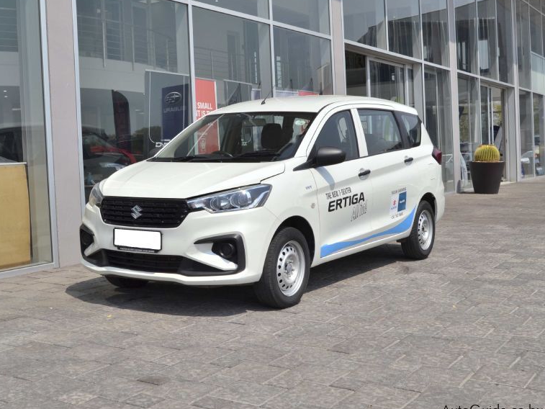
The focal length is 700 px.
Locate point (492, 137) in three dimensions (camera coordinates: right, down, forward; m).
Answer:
(6.76, -2.05, 21.59)

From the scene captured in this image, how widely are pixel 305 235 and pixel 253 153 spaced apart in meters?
0.83

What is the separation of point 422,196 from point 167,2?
13.7 feet

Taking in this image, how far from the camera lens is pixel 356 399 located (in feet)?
11.6

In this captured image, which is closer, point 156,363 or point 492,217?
point 156,363

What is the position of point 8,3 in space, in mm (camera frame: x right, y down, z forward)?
(-2786, -2114, 7371)

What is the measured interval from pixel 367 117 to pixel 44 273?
3.75m

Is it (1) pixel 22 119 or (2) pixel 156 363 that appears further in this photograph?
(1) pixel 22 119

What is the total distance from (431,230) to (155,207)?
3.83 m

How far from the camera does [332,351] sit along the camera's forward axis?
14.4 feet

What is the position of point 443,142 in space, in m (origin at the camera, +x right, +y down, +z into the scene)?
(4.31, -1.57, 17.62)

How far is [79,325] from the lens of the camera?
16.8 ft

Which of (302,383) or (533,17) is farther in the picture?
(533,17)

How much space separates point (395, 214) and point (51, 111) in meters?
3.82

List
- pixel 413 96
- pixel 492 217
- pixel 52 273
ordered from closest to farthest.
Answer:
pixel 52 273 < pixel 492 217 < pixel 413 96

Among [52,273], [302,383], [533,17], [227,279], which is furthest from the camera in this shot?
[533,17]

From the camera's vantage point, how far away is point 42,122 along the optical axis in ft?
24.8

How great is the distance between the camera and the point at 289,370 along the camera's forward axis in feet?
13.2

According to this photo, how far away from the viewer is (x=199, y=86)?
959 centimetres

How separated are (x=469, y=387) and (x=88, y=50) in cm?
603

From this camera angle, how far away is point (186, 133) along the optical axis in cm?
677

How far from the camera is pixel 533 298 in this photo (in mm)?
5776

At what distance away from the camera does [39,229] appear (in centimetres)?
763
